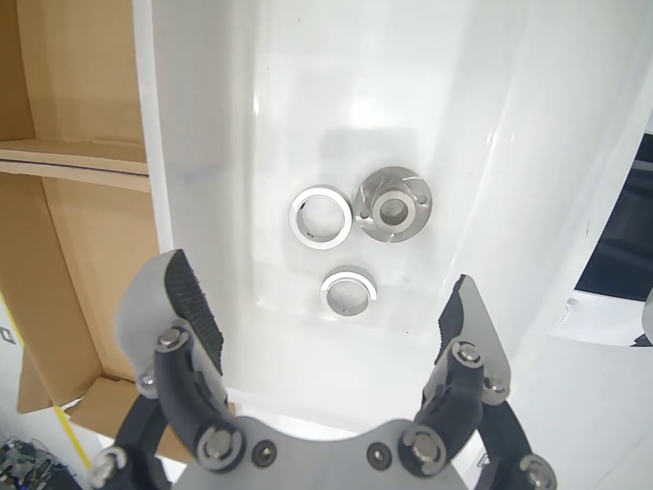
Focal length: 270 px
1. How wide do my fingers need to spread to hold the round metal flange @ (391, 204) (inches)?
2
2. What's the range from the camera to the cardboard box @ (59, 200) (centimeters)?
26
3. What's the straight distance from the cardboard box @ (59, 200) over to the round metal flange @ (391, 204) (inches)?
13
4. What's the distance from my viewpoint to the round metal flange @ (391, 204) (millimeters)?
190
